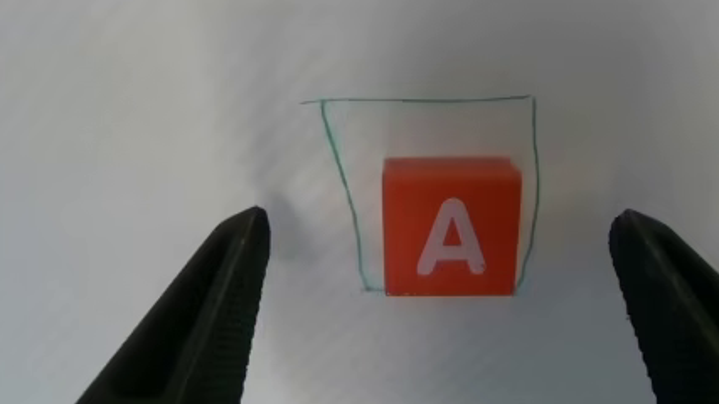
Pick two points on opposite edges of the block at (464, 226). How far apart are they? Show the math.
True size ≈ 2.9 cm
Edges: (384, 226), (519, 226)
Size in the image = 519 − 384 = 135 px
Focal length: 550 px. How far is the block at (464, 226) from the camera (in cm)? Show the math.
Distance from the camera = focal length × true size ÷ size in the image = 550 × 2.9 ÷ 135 = 11.8 cm
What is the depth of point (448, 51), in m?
0.119
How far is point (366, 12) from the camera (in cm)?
11.6
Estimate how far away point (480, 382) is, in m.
0.151
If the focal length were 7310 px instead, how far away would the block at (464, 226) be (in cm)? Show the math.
Distance from the camera = focal length × true size ÷ size in the image = 7310 × 2.9 ÷ 135 = 157.0 cm
